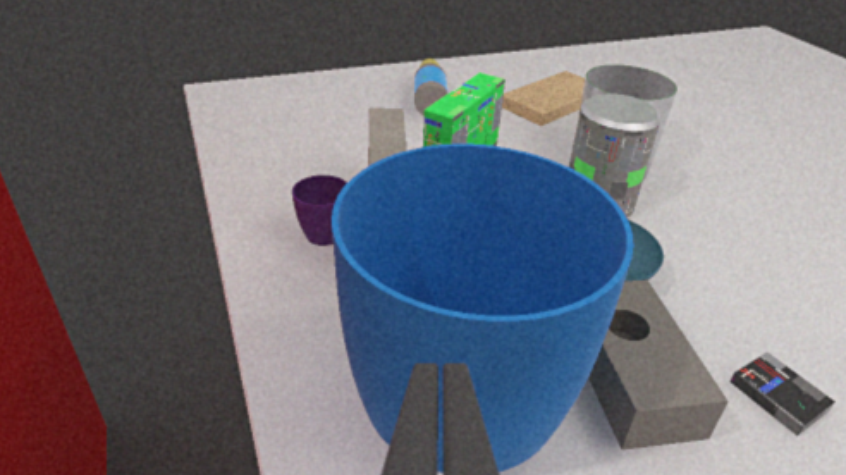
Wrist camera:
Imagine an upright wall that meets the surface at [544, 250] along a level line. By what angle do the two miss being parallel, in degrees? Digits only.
4
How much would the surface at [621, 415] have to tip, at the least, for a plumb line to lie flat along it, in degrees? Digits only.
0
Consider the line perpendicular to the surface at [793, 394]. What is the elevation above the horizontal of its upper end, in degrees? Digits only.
90
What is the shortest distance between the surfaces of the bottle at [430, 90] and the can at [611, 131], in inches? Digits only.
8.1
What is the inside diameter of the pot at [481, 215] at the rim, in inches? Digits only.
6.4
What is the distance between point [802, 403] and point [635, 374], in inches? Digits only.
5.1
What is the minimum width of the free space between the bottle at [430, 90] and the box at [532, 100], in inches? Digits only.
2.8
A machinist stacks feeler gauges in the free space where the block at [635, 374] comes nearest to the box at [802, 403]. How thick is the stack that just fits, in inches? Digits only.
1.6
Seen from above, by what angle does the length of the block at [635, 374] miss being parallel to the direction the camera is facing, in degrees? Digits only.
10
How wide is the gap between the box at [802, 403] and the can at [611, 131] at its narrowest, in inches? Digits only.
7.4
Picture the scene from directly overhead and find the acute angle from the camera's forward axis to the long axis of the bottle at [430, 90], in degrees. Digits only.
2
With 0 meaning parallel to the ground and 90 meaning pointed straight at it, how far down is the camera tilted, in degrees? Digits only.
37
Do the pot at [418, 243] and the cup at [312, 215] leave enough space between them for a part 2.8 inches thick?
yes
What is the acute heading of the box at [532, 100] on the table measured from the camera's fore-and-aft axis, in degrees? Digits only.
46
